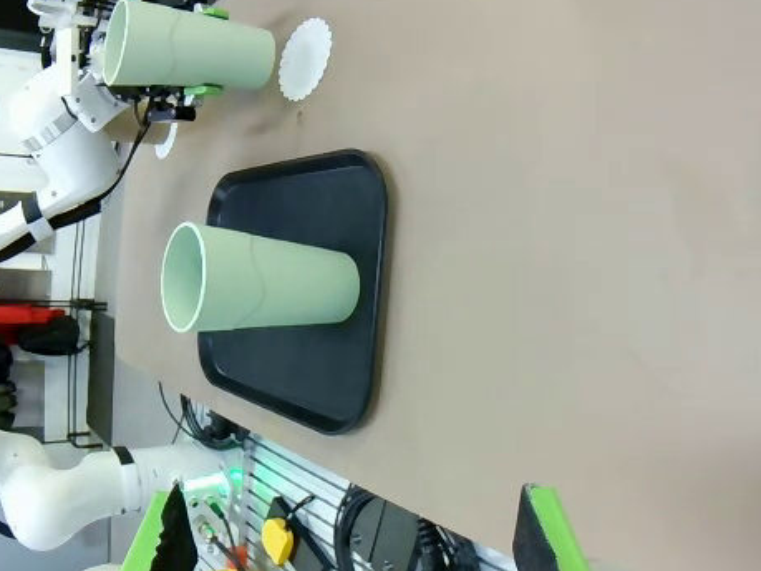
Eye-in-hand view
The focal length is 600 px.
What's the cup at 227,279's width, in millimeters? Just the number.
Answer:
71
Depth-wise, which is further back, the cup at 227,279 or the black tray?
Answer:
black tray
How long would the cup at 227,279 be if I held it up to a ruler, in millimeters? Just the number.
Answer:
173
